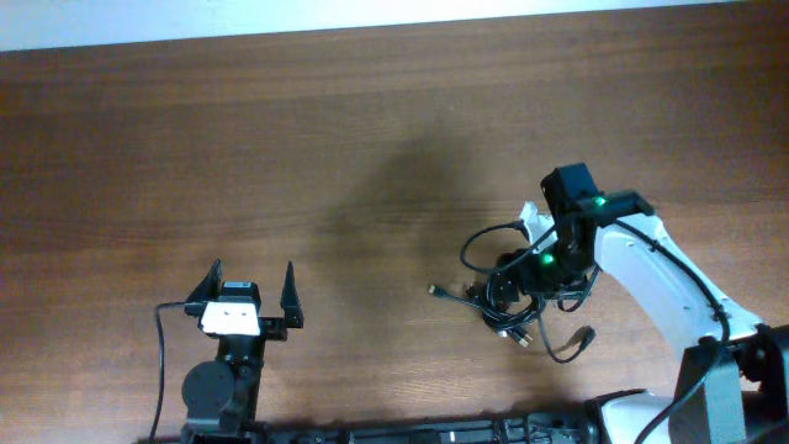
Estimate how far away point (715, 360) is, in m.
0.425
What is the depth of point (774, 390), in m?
0.465
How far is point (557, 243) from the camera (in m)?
0.724
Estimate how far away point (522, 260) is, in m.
0.759
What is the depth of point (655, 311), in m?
0.520
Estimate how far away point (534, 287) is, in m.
0.745
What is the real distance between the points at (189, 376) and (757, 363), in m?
0.541
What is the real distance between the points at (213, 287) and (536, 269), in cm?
43.6
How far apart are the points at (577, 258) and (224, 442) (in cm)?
46.9
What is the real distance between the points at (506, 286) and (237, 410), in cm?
37.4
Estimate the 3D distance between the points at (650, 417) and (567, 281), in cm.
20.2
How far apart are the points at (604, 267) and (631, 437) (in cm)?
19.9
